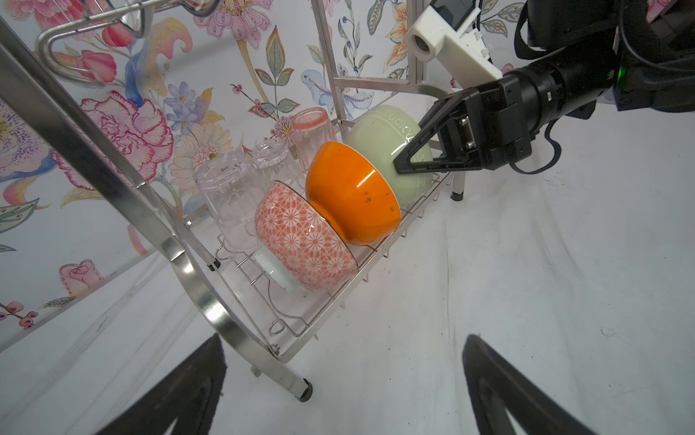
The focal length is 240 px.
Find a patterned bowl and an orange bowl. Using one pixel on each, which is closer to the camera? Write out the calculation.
Patterned bowl: pixel (300, 242), depth ≈ 19.0 cm
Orange bowl: pixel (351, 195), depth ≈ 21.6 cm
Comparison: 19.0 < 21.6
Answer: patterned bowl
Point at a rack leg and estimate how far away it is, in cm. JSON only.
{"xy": [457, 197], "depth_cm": 36.0}
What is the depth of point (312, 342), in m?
0.265
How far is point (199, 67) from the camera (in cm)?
43.1
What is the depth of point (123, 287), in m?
0.385
